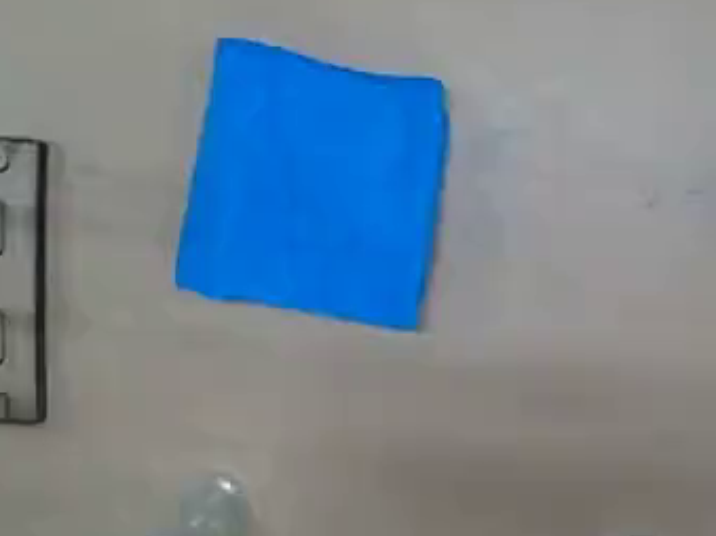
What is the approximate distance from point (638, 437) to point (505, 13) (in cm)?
33.3

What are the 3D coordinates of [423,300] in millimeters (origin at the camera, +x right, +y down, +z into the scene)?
(51, 25, 624)

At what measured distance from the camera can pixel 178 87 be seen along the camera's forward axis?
65.5 centimetres

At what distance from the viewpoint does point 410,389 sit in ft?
2.07

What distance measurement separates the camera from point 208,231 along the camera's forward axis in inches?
24.16

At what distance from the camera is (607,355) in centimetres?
59.8

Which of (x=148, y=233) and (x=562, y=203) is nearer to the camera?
(x=562, y=203)

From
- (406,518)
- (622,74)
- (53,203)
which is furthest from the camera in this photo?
(53,203)

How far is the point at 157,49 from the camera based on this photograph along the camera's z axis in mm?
657

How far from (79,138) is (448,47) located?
0.30m

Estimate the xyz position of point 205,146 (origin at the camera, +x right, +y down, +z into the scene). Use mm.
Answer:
(-108, -87, 612)

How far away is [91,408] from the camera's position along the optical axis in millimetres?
685

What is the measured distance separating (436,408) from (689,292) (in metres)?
0.21

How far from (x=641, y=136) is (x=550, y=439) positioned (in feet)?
0.78

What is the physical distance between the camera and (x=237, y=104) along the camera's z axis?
603 mm

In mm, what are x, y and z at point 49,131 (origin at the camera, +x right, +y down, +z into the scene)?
(-240, -106, 678)

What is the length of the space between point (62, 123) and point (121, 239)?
10.2 centimetres

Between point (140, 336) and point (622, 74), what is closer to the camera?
point (622, 74)

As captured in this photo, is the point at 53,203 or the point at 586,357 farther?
the point at 53,203

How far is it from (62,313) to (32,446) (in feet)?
0.38

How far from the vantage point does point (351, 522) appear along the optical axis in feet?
2.12

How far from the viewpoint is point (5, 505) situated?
70.5 centimetres

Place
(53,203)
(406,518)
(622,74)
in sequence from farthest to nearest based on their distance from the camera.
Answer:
1. (53,203)
2. (406,518)
3. (622,74)
